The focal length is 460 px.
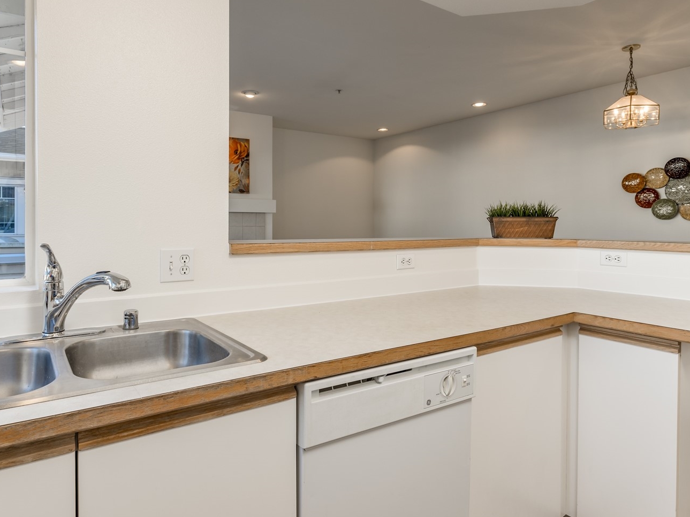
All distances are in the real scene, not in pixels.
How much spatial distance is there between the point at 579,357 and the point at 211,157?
1.42 m

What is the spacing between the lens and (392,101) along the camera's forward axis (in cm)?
531

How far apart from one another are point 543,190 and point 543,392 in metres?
4.30

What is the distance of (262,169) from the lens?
19.0 feet

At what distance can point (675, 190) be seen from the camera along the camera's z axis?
424 cm

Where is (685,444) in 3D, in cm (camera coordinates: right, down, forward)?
(103, 57, 140)

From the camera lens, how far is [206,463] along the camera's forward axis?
873 millimetres

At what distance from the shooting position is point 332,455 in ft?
3.33

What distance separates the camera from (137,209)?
136 cm

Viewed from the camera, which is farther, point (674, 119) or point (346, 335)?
point (674, 119)

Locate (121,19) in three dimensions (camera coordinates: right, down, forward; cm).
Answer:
(-64, -69, 131)

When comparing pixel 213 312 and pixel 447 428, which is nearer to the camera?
pixel 447 428

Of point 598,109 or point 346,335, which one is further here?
point 598,109

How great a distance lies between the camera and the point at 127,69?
1.33 meters

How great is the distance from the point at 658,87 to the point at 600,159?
2.60 feet

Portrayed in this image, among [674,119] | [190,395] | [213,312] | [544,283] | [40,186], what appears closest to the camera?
[190,395]

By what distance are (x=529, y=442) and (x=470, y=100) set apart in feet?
15.0

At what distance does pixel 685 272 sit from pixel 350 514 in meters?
1.63

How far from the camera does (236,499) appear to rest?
2.98 feet

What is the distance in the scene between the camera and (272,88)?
15.7ft

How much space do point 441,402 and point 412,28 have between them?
2.96 metres

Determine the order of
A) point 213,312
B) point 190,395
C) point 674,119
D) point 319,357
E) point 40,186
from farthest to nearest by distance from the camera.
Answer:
point 674,119, point 213,312, point 40,186, point 319,357, point 190,395

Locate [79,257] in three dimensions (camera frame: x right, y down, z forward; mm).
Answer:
(-734, -3, 1271)
